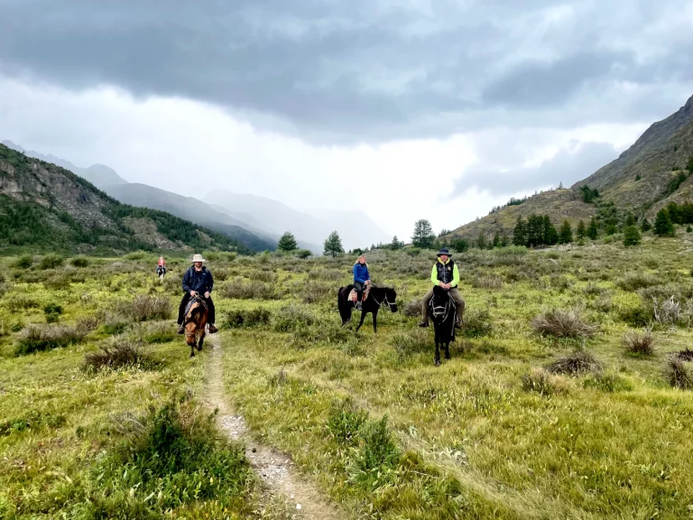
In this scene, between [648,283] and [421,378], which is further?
[648,283]

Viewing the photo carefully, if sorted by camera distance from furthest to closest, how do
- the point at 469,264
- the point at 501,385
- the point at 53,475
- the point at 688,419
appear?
the point at 469,264, the point at 501,385, the point at 688,419, the point at 53,475

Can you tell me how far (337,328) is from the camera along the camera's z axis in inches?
467

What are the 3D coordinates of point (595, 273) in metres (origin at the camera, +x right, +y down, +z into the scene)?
(16.47, 0.86, 22.52)

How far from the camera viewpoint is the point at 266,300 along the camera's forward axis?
1867 cm

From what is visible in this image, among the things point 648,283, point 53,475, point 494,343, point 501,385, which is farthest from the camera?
point 648,283

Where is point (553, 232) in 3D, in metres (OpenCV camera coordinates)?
(40.15, -5.34, 66.12)

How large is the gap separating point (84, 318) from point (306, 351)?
9.32m

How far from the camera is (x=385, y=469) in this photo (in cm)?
419

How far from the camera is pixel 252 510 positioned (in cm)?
377

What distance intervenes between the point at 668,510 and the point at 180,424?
5.55 meters

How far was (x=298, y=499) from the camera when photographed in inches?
158

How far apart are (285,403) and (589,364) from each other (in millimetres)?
6343

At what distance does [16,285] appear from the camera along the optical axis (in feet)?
70.2

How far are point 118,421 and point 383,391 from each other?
4547 millimetres

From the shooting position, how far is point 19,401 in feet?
20.6

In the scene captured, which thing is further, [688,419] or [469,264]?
[469,264]

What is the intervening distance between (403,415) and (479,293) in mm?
13980

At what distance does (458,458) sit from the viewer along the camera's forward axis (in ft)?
14.7

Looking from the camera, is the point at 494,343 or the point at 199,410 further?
the point at 494,343

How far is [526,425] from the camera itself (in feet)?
16.6

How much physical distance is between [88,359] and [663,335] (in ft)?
52.0

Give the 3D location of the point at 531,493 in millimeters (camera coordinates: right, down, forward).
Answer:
(1939, 2451, 3584)
